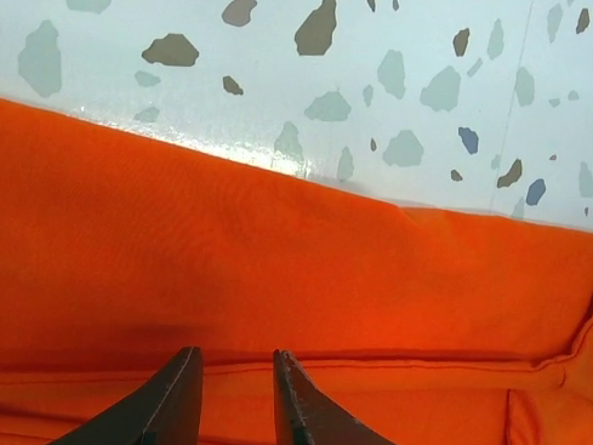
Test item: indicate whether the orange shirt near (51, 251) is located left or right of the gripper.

Left

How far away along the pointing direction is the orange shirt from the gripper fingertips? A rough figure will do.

0.03 meters

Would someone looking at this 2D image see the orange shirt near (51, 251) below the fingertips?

No

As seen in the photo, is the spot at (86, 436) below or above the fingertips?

Below

